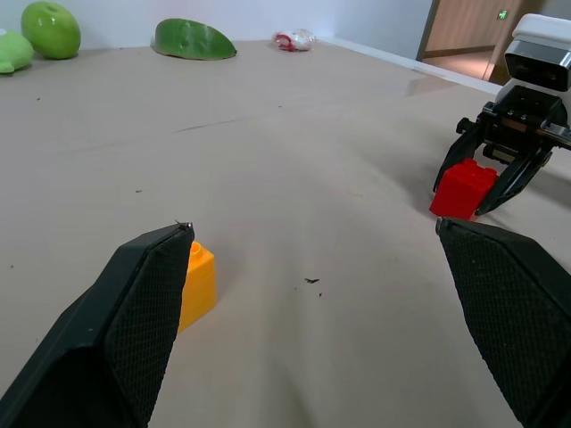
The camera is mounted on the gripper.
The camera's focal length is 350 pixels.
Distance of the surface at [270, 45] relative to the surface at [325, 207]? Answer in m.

0.657

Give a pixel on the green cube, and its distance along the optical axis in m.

Not in this picture

